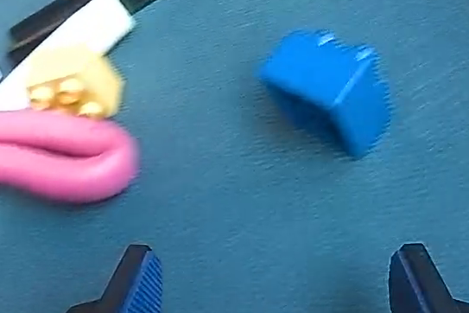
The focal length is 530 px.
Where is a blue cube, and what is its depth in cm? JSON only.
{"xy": [327, 94], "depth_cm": 14.9}
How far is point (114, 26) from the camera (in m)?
0.232
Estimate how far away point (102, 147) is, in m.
0.187
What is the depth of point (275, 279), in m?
0.152
